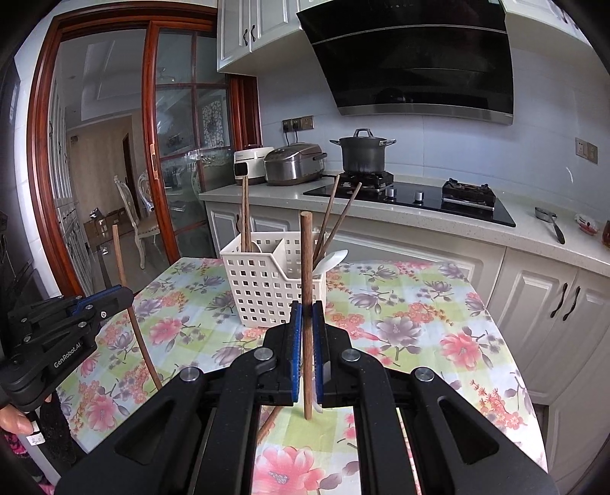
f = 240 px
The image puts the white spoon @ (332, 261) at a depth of 0.328 m.
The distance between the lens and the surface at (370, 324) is 0.381 m.
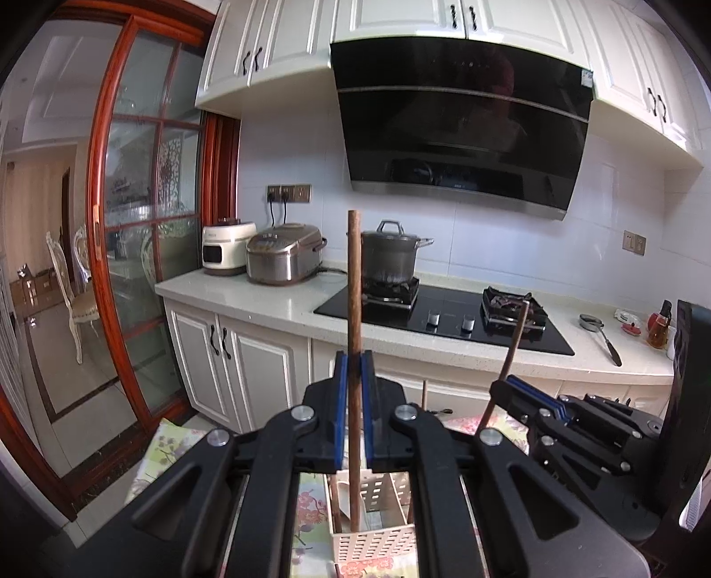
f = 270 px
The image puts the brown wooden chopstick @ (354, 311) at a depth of 0.126 m.
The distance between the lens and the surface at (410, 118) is 0.799 m.
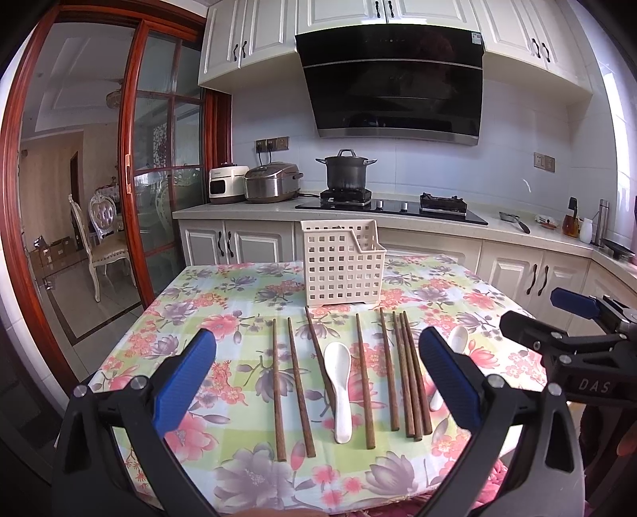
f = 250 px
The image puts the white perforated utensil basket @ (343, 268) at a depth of 0.432 m.
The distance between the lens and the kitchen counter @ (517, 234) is 0.655 m.
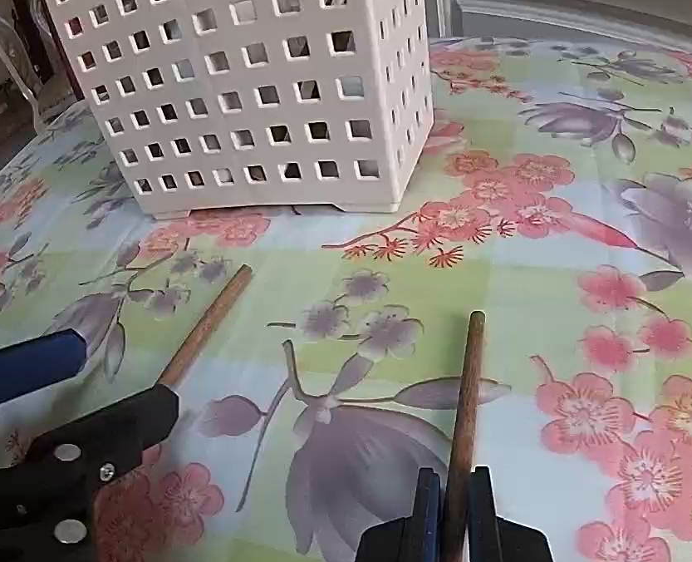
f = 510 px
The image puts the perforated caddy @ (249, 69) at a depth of 0.182 m.
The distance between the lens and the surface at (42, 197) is 0.351 m.
